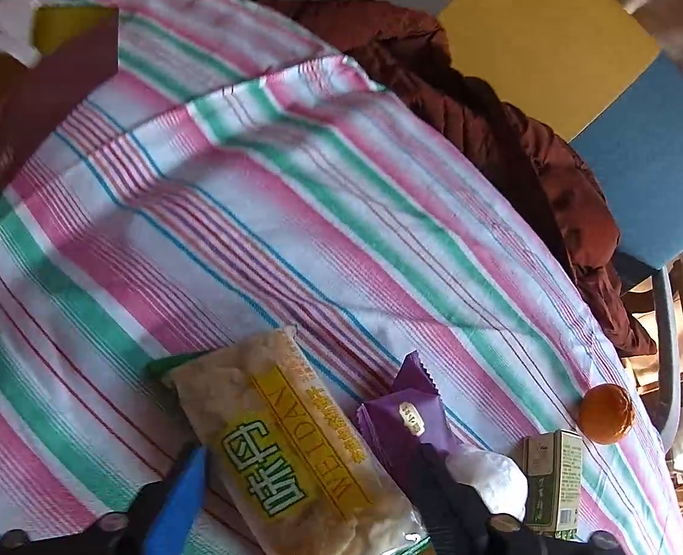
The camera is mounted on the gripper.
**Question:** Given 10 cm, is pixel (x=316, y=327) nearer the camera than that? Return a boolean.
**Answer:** false

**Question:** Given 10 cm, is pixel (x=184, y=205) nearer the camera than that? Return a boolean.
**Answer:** false

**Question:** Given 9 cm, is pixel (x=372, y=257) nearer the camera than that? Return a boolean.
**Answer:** false

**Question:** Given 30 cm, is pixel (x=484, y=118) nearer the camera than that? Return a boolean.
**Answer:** false

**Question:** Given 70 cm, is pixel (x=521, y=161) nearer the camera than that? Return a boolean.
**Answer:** true

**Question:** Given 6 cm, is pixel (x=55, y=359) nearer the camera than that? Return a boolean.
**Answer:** false

